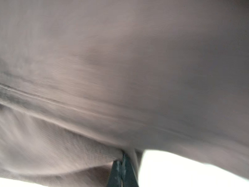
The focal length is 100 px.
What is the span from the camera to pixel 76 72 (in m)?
0.093

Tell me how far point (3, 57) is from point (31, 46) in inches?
1.16

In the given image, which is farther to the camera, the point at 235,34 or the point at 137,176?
the point at 137,176

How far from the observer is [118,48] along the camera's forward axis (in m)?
0.094

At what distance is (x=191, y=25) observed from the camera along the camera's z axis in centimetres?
9.0

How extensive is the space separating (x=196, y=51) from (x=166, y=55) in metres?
0.025

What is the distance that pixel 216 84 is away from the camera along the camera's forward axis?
96mm

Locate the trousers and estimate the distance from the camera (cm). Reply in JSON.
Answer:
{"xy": [114, 64], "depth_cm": 9.5}

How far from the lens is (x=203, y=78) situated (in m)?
0.096

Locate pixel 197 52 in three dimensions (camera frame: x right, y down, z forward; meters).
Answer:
(0.062, -0.033, 0.093)

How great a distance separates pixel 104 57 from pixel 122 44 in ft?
0.063

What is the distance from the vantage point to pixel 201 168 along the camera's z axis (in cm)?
11.0

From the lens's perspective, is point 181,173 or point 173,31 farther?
point 181,173

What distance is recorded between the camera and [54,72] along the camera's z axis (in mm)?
93

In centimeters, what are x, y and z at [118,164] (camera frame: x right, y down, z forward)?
(-0.4, 4.8, 7.5)

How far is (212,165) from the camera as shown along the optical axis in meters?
0.107
